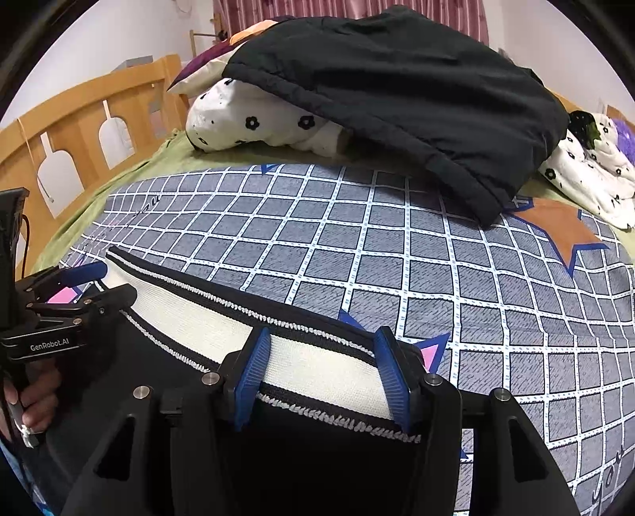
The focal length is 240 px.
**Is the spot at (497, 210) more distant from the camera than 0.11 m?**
Yep.

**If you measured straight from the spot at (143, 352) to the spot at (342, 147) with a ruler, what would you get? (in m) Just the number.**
0.365

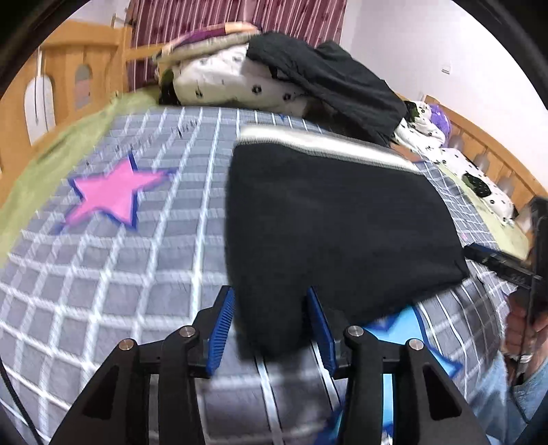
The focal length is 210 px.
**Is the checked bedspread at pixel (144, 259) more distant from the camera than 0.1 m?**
Yep.

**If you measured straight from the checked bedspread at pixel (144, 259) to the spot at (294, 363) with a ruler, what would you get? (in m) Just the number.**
0.141

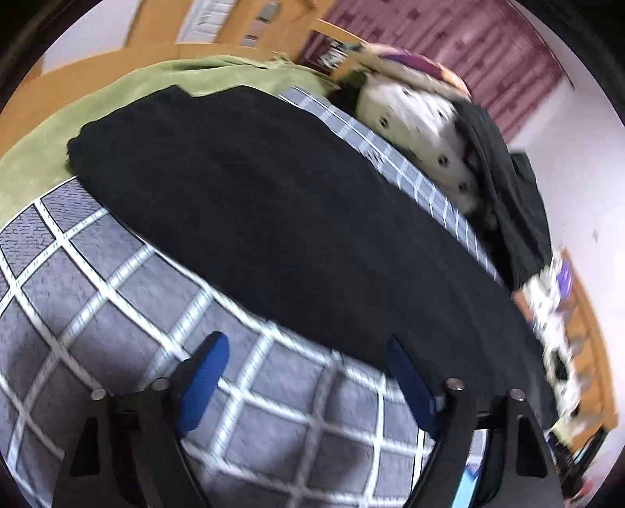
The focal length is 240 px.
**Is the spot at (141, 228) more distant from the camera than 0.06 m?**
Yep.

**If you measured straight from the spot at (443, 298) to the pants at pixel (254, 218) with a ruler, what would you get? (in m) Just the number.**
0.184

